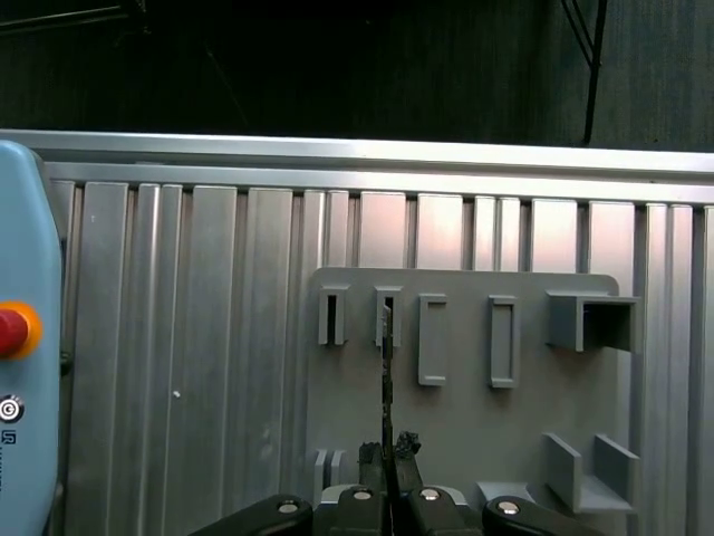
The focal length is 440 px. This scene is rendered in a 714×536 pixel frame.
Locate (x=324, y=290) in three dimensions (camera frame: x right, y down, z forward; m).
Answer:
(-0.020, 0.011, 0.282)

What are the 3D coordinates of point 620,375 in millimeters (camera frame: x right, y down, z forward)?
(181, 69, 299)

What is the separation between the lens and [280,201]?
0.313 m

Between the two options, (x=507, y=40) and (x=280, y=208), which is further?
(x=507, y=40)

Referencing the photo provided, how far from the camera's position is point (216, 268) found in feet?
1.022

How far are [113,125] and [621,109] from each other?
4.398ft

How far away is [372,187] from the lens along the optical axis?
1.017 ft

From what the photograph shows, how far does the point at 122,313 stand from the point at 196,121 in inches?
39.37

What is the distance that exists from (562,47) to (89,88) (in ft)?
4.166

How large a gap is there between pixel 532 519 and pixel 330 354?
209mm

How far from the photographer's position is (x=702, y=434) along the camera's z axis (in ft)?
0.979

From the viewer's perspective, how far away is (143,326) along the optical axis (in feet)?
1.017

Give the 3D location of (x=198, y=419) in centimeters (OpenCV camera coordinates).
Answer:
(-11.0, 10.2, 30.8)

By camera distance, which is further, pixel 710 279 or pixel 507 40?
pixel 507 40

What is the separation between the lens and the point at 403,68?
3.781ft

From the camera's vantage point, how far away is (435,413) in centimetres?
29.7

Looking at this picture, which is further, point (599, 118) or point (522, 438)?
point (599, 118)

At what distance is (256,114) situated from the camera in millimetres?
1164

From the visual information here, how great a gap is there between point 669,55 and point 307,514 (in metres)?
1.453

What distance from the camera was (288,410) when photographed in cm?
30.6

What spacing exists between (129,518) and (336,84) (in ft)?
3.570
